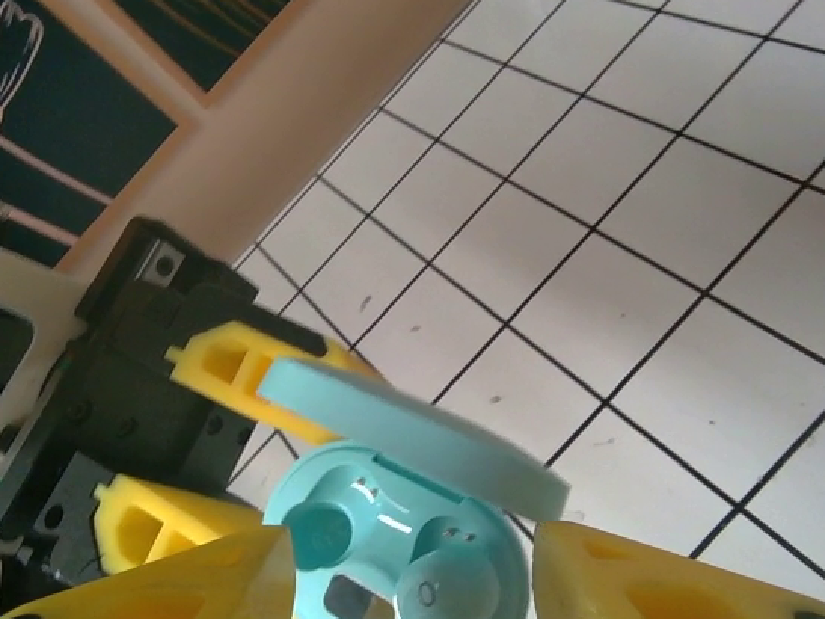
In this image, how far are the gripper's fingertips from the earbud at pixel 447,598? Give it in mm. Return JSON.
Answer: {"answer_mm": 17}
